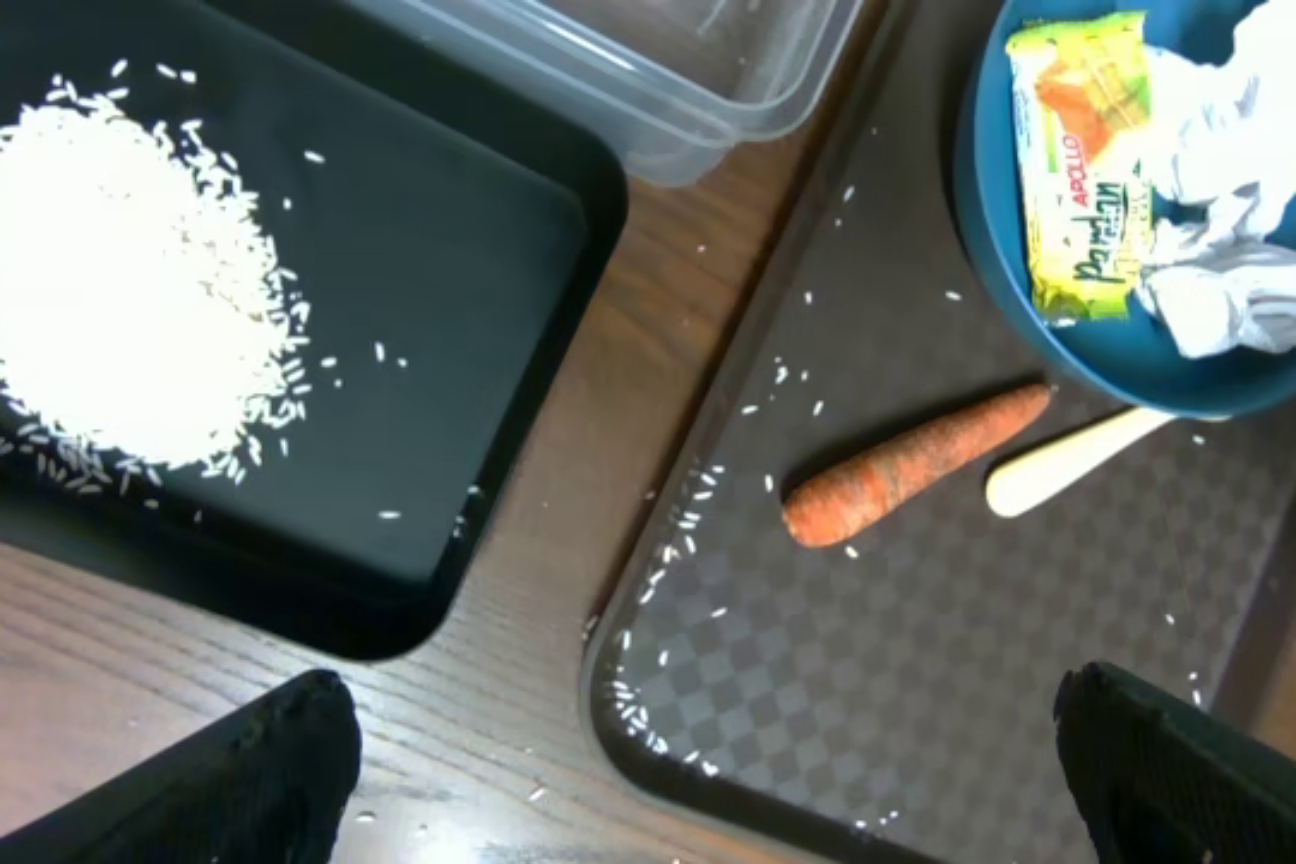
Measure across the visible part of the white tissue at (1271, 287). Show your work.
Real span: about 4.3 cm
Endpoints: (1269, 246), (1276, 351)
Apparent span = sqrt((1276 - 1269)^2 + (351 - 246)^2) = 105 px
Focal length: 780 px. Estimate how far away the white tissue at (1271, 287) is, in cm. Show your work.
Depth = focal length * real span / apparent span = 780 * 4.3 / 105 = 31.9 cm
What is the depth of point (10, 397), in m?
0.251
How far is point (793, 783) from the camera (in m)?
0.316
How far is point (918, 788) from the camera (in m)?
0.330
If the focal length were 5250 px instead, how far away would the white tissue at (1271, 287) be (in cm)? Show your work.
Depth = focal length * real span / apparent span = 5250 * 4.3 / 105 = 215.0 cm
